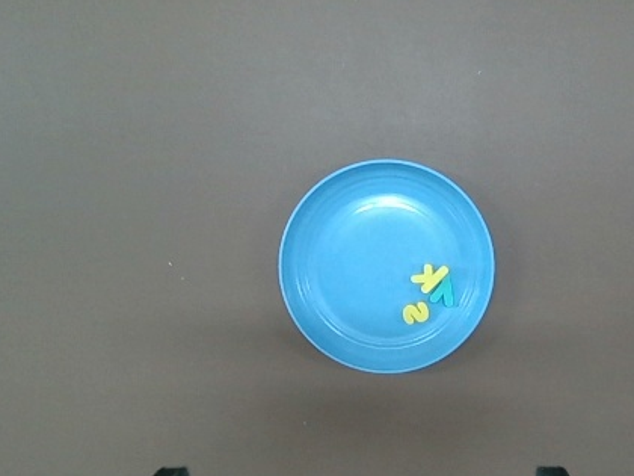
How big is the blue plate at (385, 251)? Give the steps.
Actual size ≈ 19.6 cm
Edges: (280, 266), (494, 266)
Size in pixels = 494 - 280 = 214 px
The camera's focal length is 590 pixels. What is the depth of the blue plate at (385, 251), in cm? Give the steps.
Distance from the camera = focal length * actual size / size in pixels = 590 * 19.6 / 214 = 54.0 cm
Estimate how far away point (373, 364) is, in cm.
54.5
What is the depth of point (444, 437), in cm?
57.8
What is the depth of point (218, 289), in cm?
56.2
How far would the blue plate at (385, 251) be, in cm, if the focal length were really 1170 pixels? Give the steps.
Distance from the camera = focal length * actual size / size in pixels = 1170 * 19.6 / 214 = 107.2 cm
